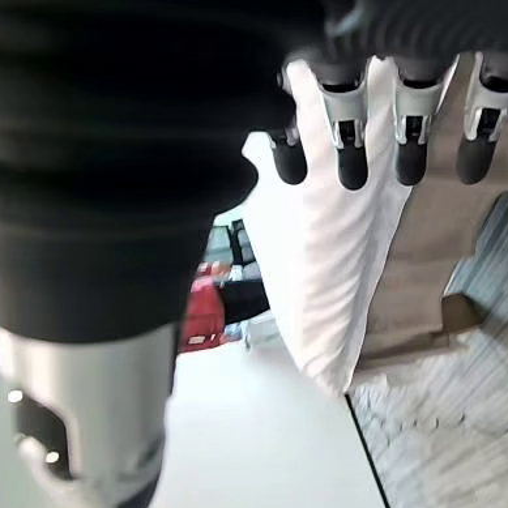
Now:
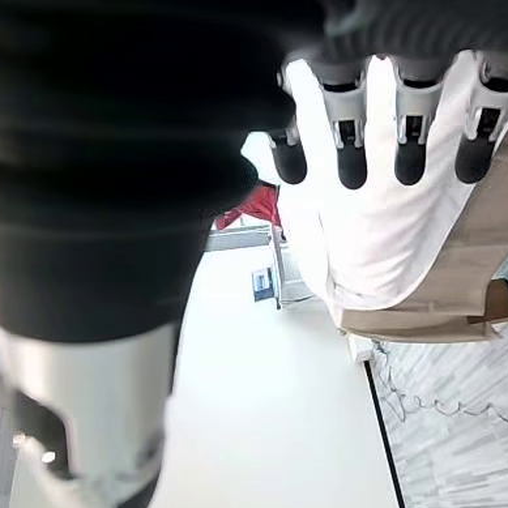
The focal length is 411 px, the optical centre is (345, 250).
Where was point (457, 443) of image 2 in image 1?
[442, 460]
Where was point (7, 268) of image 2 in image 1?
on the gripper
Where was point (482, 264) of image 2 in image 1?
[431, 280]
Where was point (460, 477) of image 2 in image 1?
[449, 494]
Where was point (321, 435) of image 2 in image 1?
[308, 475]
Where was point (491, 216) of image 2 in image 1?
[431, 236]
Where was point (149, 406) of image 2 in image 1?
on the gripper
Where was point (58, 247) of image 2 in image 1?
on the gripper
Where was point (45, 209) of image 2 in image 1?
on the gripper
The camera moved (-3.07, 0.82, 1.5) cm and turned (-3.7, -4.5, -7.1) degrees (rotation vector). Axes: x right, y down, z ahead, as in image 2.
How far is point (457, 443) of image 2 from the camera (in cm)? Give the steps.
Match in image 1: (442, 460)
Lens distortion: small
Without the rotation = (442, 460) rotated by (3.7, 4.5, 7.1) degrees = (448, 443)
Shift in x = 448 − 457 = -9 px, too small to triangulate
Depth by eye ≈ 161.4 cm
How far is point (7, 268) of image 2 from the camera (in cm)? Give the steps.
Match in image 1: it moves with the camera, so can't triangulate
Depth by eye ≈ 6.4 cm
